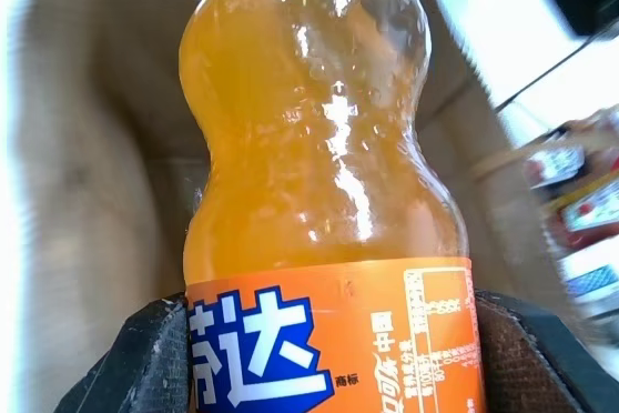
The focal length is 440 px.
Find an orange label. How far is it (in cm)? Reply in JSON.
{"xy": [338, 381], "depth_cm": 7.0}
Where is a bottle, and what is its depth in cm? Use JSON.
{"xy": [324, 220], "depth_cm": 7.8}
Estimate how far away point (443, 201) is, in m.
0.089
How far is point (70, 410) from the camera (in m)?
0.062
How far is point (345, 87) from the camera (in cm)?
8.8
